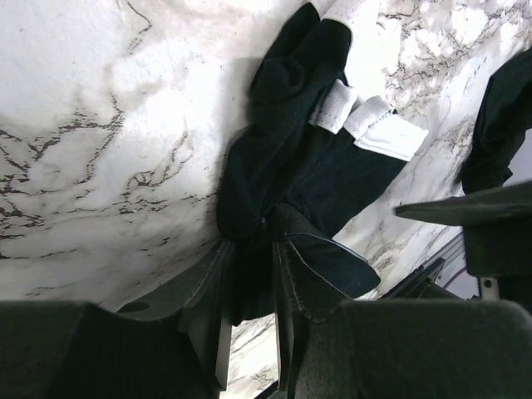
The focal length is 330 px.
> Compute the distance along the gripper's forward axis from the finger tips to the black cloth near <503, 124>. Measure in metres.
Estimated 0.236 m.
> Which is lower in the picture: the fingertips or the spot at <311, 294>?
In the picture, the spot at <311, 294> appears lower than the fingertips.
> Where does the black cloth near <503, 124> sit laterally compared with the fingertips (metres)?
Just about 0.285 m right.
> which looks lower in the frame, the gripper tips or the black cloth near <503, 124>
The gripper tips are lower in the frame.
